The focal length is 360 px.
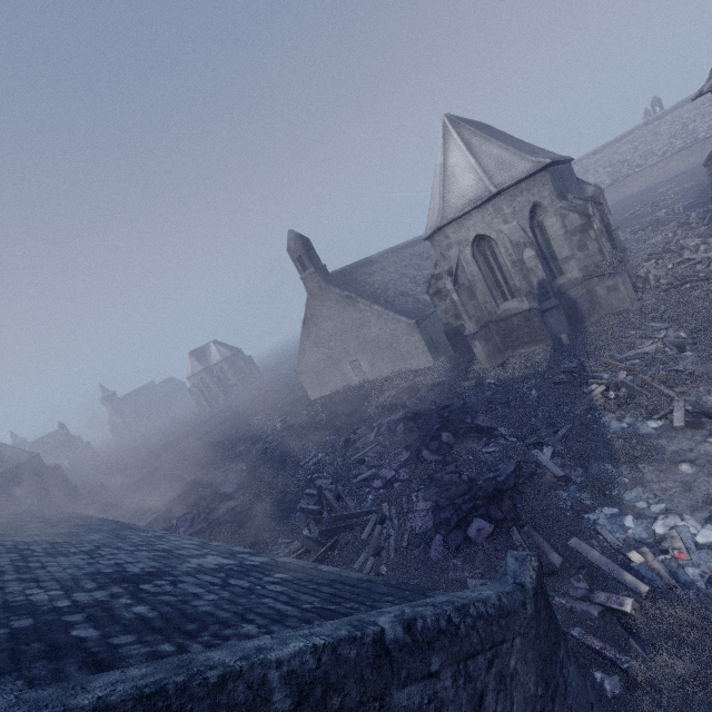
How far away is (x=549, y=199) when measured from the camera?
620 inches

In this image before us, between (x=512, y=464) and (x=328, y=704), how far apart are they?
937cm

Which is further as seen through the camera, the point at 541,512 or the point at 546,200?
the point at 546,200

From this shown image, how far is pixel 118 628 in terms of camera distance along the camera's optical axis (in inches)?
112

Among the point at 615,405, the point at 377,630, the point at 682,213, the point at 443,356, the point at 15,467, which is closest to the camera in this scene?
the point at 377,630

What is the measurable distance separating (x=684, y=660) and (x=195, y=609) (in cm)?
619

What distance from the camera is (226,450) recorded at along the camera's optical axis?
31172 millimetres

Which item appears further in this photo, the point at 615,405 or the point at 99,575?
the point at 615,405

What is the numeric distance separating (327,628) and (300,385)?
41650 millimetres

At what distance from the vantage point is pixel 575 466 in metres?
9.11

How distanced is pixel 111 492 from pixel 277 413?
22441 mm

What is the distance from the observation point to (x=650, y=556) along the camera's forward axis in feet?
20.8

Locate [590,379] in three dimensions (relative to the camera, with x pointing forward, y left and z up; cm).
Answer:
(1181, -777, -79)

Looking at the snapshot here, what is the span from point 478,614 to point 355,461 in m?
13.0

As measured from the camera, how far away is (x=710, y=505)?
674 cm

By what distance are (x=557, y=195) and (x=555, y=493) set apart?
1351 cm

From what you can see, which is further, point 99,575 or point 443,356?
point 443,356

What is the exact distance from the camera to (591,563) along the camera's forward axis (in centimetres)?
649

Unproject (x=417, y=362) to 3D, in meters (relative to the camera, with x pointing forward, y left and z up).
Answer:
(24.75, -4.29, -0.43)

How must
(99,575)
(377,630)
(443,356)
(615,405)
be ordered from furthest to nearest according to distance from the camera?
(443,356)
(615,405)
(99,575)
(377,630)

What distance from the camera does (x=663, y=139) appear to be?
52.7 metres

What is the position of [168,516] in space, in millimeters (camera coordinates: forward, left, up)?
(20250, 10663, -9144)

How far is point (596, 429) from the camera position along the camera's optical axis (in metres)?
9.89
